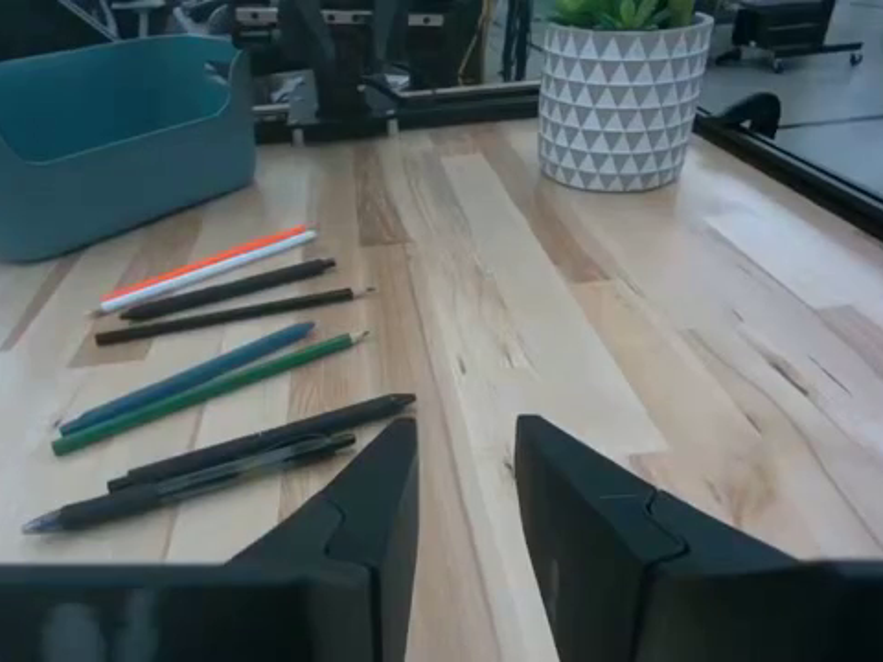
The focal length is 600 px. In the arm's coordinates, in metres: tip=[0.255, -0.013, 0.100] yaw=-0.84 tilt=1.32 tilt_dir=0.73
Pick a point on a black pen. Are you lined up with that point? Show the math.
Black pen: at (137, 499)
Where the gripper would land, going straight down: below the picture
Offset right in the picture ≈ -0.130 m
Offset up in the picture ≈ 0.088 m
Picture right, in the arm's axes = (cos(yaw), sin(yaw)) = (cos(-0.84), sin(-0.84)) = (0.667, -0.745)
Picture up, in the arm's axes = (-sin(yaw), cos(yaw)) = (0.745, 0.667)
Move = offset right × picture right + offset up × picture up = -0.130 × (0.667, -0.745) + 0.088 × (0.745, 0.667) = (-0.021, 0.156) m
Target = tip + move = (0.255, -0.013) + (-0.021, 0.156) = (0.234, 0.143) m
Distance to move = √((-0.021)² + 0.156²) = 0.157 m
Lined up (within 0.02 m)? 0.157 ≥ 0.02, so no
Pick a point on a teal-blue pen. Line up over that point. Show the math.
Teal-blue pen: at (295, 331)
Where the gripper would land, going straight down: below the picture
Offset right in the picture ≈ -0.082 m
Offset up in the picture ≈ 0.214 m
Picture right, in the arm's axes = (cos(yaw), sin(yaw)) = (cos(-0.84), sin(-0.84)) = (0.667, -0.745)
Picture up, in the arm's axes = (-sin(yaw), cos(yaw)) = (0.745, 0.667)
Move = offset right × picture right + offset up × picture up = -0.082 × (0.667, -0.745) + 0.214 × (0.745, 0.667) = (0.105, 0.204) m
Target = tip + move = (0.255, -0.013) + (0.105, 0.204) = (0.360, 0.191) m
Distance to move = √(0.105² + 0.204²) = 0.229 m
Lined up before moving (within 0.02 m)? 0.229 ≥ 0.02, so no
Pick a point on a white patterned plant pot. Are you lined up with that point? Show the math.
White patterned plant pot: at (622, 76)
Where the gripper would land, going straight down: below the picture
Offset right in the picture ≈ 0.152 m
Offset up in the picture ≈ 0.405 m
Picture right, in the arm's axes = (cos(yaw), sin(yaw)) = (cos(-0.84), sin(-0.84)) = (0.667, -0.745)
Picture up, in the arm's axes = (-sin(yaw), cos(yaw)) = (0.745, 0.667)
Move = offset right × picture right + offset up × picture up = 0.152 × (0.667, -0.745) + 0.405 × (0.745, 0.667) = (0.403, 0.157) m
Target = tip + move = (0.255, -0.013) + (0.403, 0.157) = (0.658, 0.144) m
Distance to move = √(0.403² + 0.157²) = 0.433 m
Lined up (within 0.02 m)? 0.433 ≥ 0.02, so no
